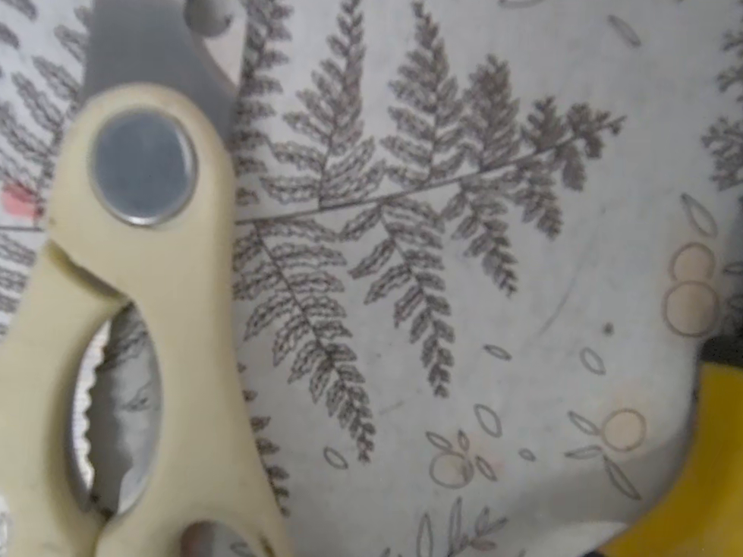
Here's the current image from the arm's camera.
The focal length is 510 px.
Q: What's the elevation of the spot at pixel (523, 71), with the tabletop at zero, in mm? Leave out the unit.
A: 0
